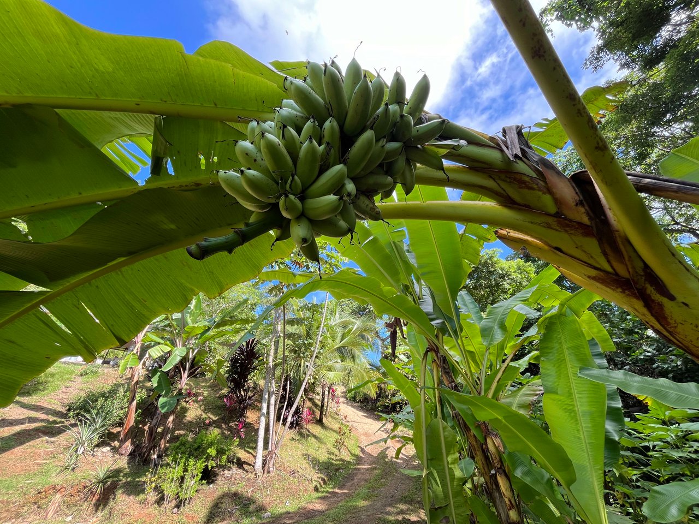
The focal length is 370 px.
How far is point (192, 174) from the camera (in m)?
1.168
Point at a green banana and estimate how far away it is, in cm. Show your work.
Pixel: (335, 94)
Edge pixels: (327, 65), (342, 124)
Apparent size = sqrt((342 - 327)**2 + (124 - 65)**2) = 61 px
Real size ~ 13.1 cm
Distance from the camera = focal length * real size / apparent size = 370 * 13.1 / 61 = 79.5 cm
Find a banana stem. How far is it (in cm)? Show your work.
Pixel: (231, 239)
Edge pixels: (189, 255), (278, 221)
Apparent size = sqrt((278 - 189)**2 + (255 - 221)**2) = 95 px
Real size ~ 16.9 cm
Distance from the camera = focal length * real size / apparent size = 370 * 16.9 / 95 = 65.8 cm
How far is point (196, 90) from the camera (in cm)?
104.6
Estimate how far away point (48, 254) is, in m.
0.985
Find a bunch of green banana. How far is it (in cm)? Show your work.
Pixel: (333, 153)
Edge pixels: (243, 205), (428, 92)
Apparent size = sqrt((428 - 243)**2 + (205 - 92)**2) = 217 px
Real size ~ 45.8 cm
Distance from the camera = focal length * real size / apparent size = 370 * 45.8 / 217 = 78.1 cm
